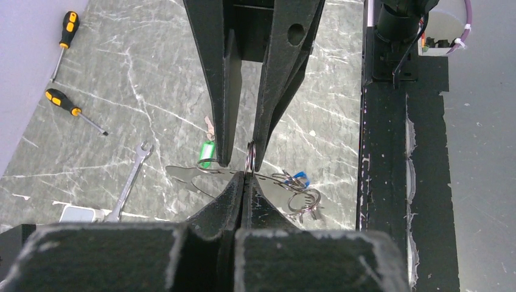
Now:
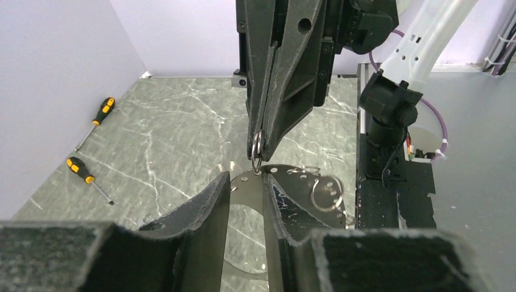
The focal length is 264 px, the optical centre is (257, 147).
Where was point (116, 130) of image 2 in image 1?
[89, 52]
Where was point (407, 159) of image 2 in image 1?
[420, 53]
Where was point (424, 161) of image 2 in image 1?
[440, 54]
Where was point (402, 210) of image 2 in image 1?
[410, 112]
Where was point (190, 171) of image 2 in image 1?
[180, 91]
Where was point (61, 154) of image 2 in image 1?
[38, 86]
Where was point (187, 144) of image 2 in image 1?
[171, 60]
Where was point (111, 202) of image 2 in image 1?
[105, 133]
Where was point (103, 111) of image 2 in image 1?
[68, 29]
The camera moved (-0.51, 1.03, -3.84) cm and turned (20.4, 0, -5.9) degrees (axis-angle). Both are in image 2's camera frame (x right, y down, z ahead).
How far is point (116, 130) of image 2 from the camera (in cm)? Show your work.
In image 1: (89, 52)
Lens distortion: small
Corrected for the turn = (89, 52) rotated by (-20.4, 0, 5.9) degrees = (106, 134)
Shift in x = 106 − 116 = -10 px
Pixels from centre = 106 − 257 = -151 px
Depth = (focal length × move right − pixels from centre × move ahead) ÷ shift = (264 × (-0.51) − (-151) × (-3.84)) ÷ (-10) = (-134.64 − 579.84) ÷ (-10) = -714.48 ÷ (-10) = 71.4 cm
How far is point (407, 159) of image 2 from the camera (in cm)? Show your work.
In image 1: (420, 53)
Lens distortion: small
Corrected for the turn = (420, 53) rotated by (-20.4, 0, 5.9) degrees = (416, 167)
Shift in x = 416 − 407 = 9 px, too small to triangulate
Depth by eye ≈ 49.7 cm
